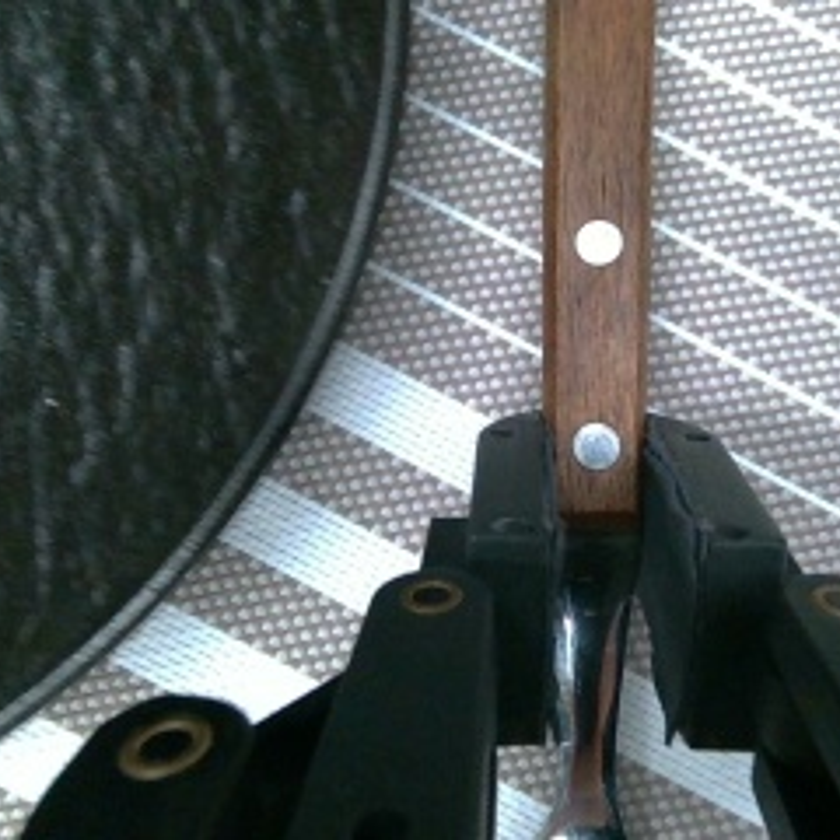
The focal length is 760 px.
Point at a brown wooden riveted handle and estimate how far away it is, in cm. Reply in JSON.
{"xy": [600, 211], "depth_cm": 8.8}
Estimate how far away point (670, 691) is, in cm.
7.9
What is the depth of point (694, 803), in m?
0.110
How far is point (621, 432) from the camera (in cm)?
9.0
